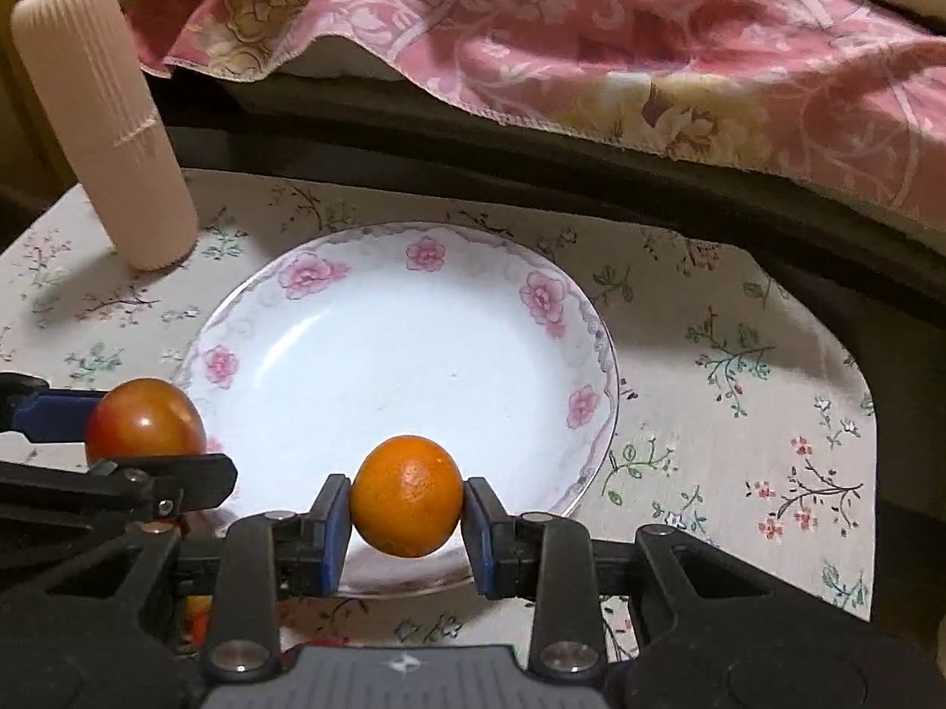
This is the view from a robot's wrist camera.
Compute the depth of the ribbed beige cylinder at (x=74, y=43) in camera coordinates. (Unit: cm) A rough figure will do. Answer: 20 cm
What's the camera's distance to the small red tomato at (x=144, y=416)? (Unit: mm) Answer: 164 mm
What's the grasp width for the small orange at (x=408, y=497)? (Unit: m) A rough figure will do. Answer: 0.03 m
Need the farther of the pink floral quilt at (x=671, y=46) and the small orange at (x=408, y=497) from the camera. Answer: the pink floral quilt
